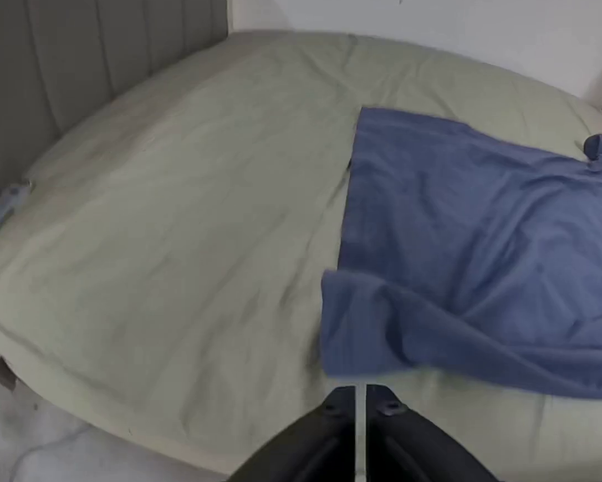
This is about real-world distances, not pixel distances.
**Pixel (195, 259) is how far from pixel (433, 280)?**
Roughly 20.0 cm

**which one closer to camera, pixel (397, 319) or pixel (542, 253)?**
Pixel (397, 319)

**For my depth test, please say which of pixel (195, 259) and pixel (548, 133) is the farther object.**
Pixel (548, 133)

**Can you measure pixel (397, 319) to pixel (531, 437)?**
Roughly 13.2 cm

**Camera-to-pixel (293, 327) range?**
Roughly 21.6 cm

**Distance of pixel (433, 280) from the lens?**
Roughly 23.8 cm

